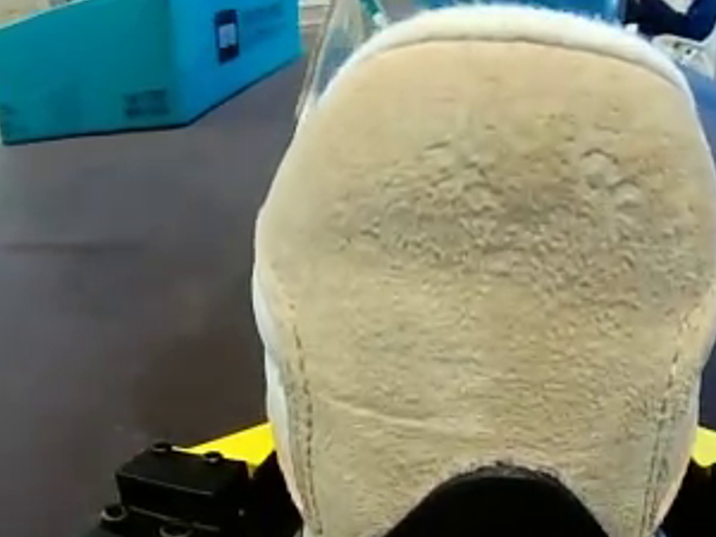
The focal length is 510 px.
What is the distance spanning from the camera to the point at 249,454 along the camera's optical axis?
87mm

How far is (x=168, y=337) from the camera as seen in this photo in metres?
0.194

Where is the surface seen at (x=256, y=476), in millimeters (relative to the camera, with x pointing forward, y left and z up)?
(80, 19, -35)

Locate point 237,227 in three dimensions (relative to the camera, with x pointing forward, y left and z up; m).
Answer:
(0.267, 0.066, 0.021)

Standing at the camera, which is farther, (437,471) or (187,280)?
(187,280)

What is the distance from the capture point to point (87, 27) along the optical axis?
40.6 centimetres

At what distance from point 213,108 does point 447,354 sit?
1.639 feet

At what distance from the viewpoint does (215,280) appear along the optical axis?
22.6 centimetres

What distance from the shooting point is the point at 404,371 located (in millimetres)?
58

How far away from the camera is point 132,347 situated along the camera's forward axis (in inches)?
7.49

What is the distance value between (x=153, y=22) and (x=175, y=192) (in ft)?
0.644

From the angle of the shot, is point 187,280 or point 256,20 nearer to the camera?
point 187,280

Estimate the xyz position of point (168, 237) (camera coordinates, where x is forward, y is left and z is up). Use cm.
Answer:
(26.5, 10.6, 1.5)

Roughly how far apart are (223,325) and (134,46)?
13.72 inches

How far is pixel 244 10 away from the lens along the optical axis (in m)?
0.525

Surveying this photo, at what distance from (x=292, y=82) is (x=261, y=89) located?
0.045 m

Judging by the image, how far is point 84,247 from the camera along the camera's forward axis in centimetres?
26.5

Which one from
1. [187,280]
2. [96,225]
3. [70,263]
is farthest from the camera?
[96,225]

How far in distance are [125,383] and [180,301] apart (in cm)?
5.1

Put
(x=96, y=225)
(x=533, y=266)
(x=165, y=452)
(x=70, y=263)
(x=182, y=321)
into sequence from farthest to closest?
(x=96, y=225) > (x=70, y=263) > (x=182, y=321) > (x=165, y=452) > (x=533, y=266)

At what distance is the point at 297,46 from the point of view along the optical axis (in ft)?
2.341

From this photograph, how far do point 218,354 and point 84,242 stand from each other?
14.7 centimetres

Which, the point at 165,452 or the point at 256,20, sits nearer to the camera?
the point at 165,452
